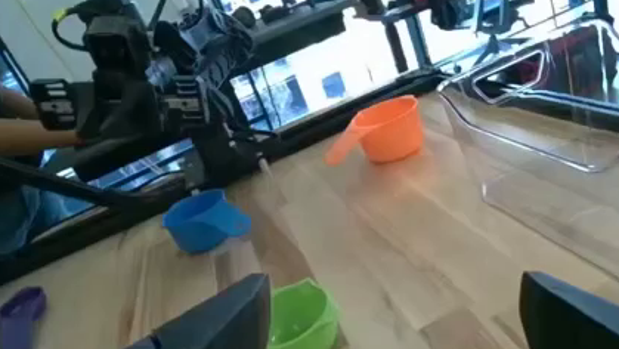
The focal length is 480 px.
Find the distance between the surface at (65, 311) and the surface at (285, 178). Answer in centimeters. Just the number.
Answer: 30.9
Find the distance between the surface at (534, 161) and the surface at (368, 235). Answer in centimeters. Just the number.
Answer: 18.0
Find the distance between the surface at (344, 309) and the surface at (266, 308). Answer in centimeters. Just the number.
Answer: 27.9
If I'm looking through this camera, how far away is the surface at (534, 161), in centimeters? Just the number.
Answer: 45.5
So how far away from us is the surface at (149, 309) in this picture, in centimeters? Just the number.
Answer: 48.4
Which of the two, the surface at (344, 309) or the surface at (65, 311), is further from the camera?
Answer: surface at (65, 311)
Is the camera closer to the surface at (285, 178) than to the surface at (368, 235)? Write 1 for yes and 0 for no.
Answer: 0
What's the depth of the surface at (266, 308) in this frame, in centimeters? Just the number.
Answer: 10.0
